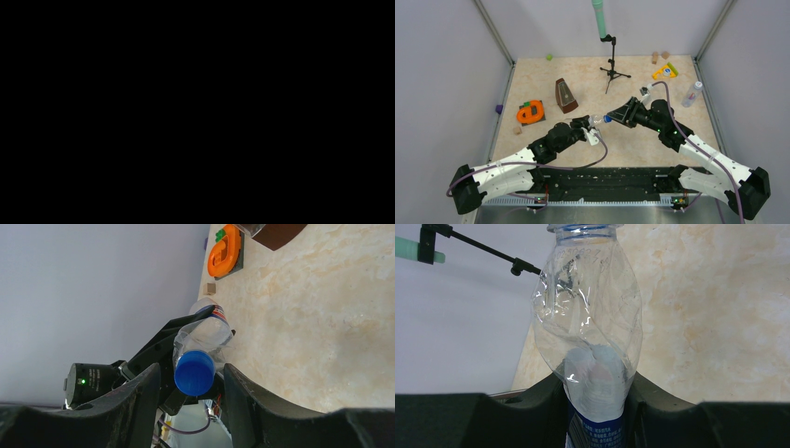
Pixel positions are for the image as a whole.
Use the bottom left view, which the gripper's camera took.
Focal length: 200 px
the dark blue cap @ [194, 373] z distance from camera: 148mm
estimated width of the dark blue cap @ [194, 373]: 30mm
